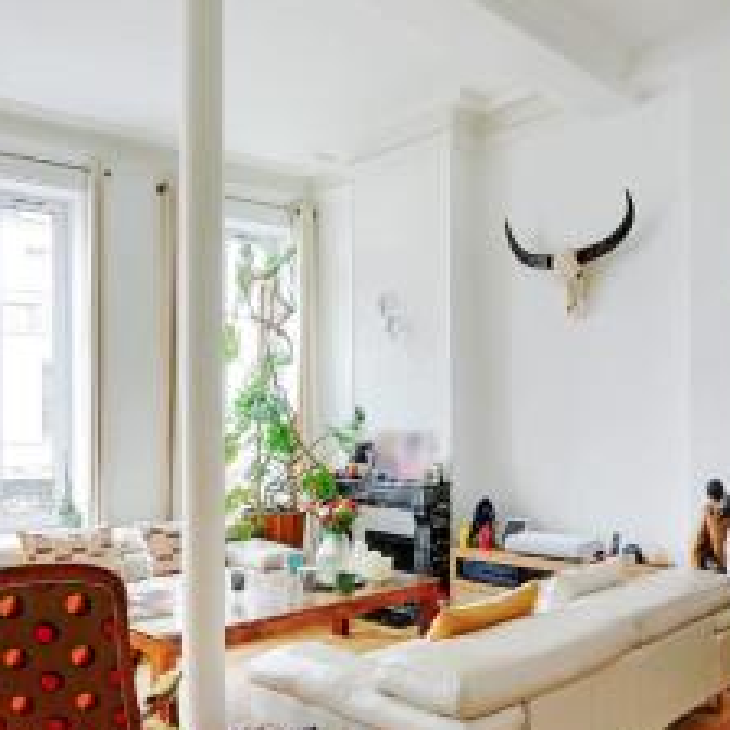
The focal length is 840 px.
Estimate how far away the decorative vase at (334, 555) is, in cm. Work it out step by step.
Opposite edges: (330, 533), (330, 585)
Real size: about 30.4 cm
Size in the image = 585 - 533 = 52 px
Distance = focal length * real size / size in the image = 840 * 30.4 / 52 = 491.1 cm
